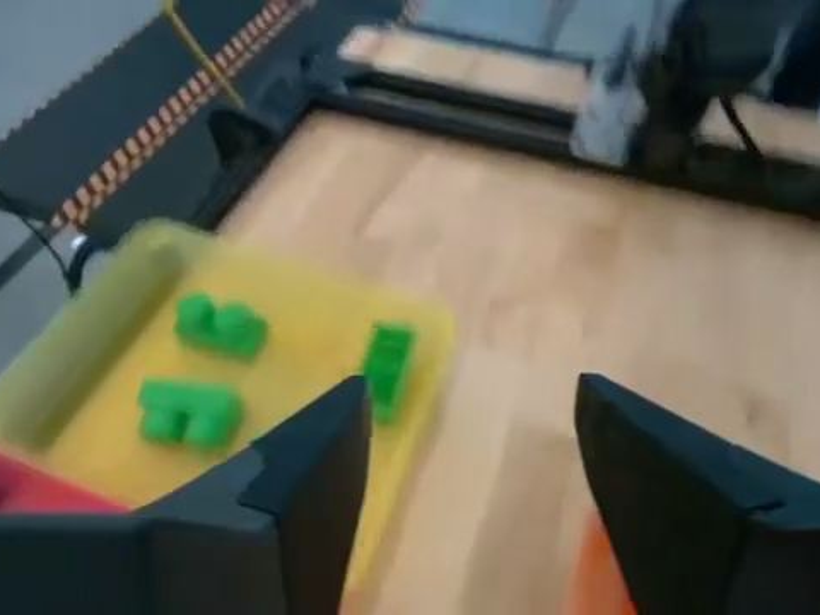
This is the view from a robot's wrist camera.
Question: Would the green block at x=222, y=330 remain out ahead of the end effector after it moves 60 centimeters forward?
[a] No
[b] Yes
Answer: [a]

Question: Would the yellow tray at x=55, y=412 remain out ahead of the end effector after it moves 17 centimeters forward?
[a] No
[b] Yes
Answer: [b]

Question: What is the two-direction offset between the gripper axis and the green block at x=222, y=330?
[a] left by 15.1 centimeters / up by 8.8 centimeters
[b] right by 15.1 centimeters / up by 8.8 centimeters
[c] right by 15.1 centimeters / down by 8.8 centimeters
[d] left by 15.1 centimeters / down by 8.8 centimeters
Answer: [d]

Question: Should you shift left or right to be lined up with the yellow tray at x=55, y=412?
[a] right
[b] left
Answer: [b]

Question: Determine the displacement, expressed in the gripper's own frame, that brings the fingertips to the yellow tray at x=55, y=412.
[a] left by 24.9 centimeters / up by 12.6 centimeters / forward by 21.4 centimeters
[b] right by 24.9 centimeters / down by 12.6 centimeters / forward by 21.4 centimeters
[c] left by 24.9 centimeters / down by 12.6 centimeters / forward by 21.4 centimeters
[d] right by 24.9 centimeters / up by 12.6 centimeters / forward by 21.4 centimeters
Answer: [c]

